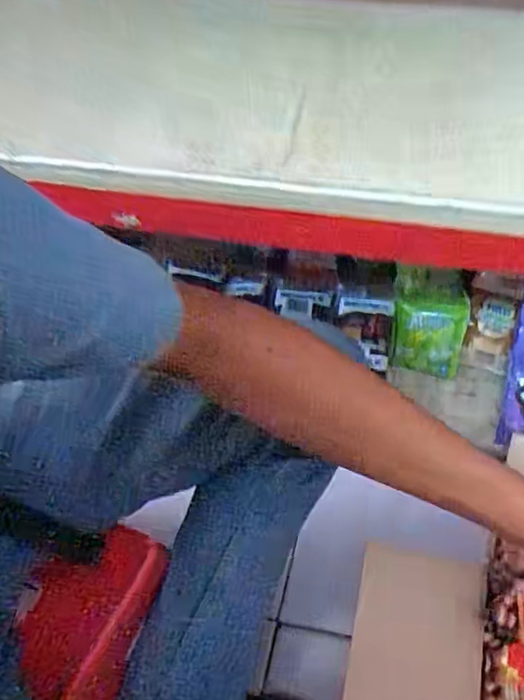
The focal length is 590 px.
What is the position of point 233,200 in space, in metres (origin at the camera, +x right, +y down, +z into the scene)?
(-0.019, -0.112, 0.472)

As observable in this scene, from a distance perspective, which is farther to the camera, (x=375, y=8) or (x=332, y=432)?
(x=375, y=8)

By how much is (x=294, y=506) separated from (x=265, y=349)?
220mm

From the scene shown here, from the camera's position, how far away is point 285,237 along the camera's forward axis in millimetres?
495

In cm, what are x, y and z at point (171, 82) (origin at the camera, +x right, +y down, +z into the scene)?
(-9.0, -27.6, 67.1)

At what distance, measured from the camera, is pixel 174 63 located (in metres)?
0.656

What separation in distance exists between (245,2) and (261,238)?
234 millimetres

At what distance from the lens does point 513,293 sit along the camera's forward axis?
749mm

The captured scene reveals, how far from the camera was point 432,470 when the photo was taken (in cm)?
36.3

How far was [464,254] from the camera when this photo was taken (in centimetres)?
44.3

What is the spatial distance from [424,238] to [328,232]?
0.249 feet

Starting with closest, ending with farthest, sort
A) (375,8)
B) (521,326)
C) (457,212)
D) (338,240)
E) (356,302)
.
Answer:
(457,212) < (338,240) < (375,8) < (521,326) < (356,302)

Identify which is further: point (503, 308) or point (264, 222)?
point (503, 308)

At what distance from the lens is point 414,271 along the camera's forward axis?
0.797 m

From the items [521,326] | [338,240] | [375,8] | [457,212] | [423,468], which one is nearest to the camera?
[423,468]

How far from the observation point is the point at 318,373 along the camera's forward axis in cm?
37.6

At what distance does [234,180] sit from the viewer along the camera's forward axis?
0.457 metres

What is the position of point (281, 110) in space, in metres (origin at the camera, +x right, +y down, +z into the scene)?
(0.023, -0.236, 0.622)

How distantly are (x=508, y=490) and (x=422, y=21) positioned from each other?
422mm

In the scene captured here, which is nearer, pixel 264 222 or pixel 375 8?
pixel 264 222

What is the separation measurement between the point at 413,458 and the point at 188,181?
0.875ft

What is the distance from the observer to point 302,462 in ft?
1.725

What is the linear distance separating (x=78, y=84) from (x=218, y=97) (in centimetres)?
18.2
